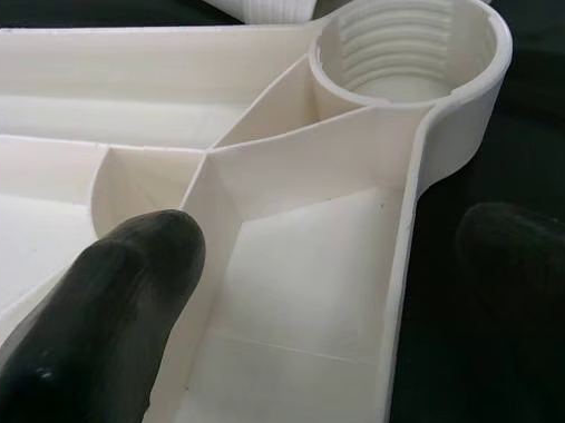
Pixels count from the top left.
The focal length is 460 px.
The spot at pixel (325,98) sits thirteen centimetres from the camera.
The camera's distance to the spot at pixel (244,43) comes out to fifteen centimetres.
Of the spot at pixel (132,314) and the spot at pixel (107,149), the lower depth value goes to the spot at pixel (132,314).
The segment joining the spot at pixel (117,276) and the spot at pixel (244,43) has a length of eleven centimetres.
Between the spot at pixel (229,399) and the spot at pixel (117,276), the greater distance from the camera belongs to the spot at pixel (229,399).
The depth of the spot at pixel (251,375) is twelve centimetres.
